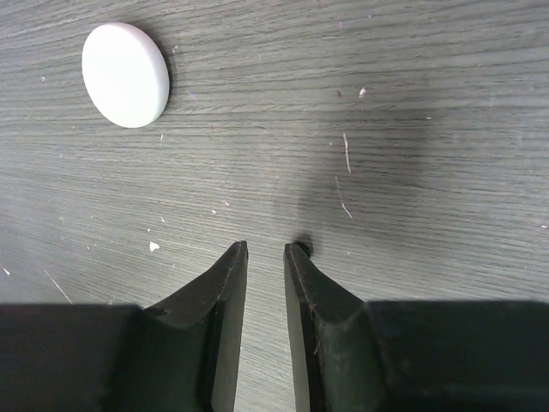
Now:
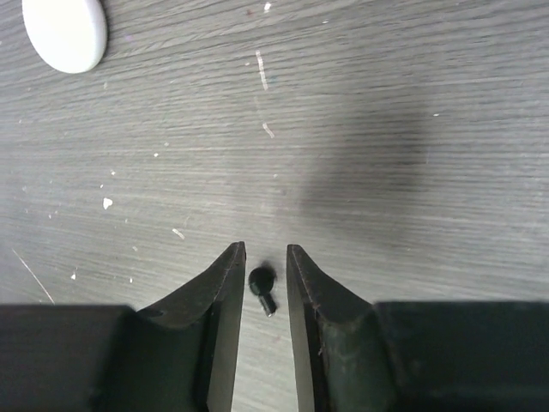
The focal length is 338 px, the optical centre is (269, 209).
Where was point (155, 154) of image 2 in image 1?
[213, 211]
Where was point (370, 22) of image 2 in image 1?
[481, 126]
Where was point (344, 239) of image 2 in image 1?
hidden
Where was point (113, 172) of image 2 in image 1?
[163, 220]
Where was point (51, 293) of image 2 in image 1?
hidden
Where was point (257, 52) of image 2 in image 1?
[344, 134]
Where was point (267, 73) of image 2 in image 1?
[352, 156]
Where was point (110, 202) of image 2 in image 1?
[157, 246]
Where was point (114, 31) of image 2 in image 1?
[177, 87]
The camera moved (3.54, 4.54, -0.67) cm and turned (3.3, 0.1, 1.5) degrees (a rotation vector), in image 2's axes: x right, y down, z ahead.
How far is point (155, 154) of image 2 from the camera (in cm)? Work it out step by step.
In image 1: (213, 211)
Lens distortion: small
Corrected for the turn = (213, 211) rotated by (-3.3, -0.1, -1.5) degrees = (213, 232)
Disparity in y = 232 - 154 = 78 px
Pixels from centre = 232 - 209 = 23 px
Depth = (focal length * move down - pixels from centre * move ahead) / disparity = (338 * 4.54 - 23 * (-0.67)) / 78 = (1534.52 - (-15.41)) / 78 = 1549.93 / 78 = 19.9 cm
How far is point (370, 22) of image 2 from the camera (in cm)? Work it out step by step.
In image 1: (481, 126)
Lens distortion: small
Corrected for the turn = (481, 126) rotated by (-3.3, -0.1, -1.5) degrees = (476, 141)
Disparity in y = 141 - 22 = 119 px
Pixels from centre = 141 - 209 = -68 px
Depth = (focal length * move down - pixels from centre * move ahead) / disparity = (338 * 4.54 - (-68) * (-0.67)) / 119 = (1534.52 - 45.56) / 119 = 1488.96 / 119 = 12.5 cm
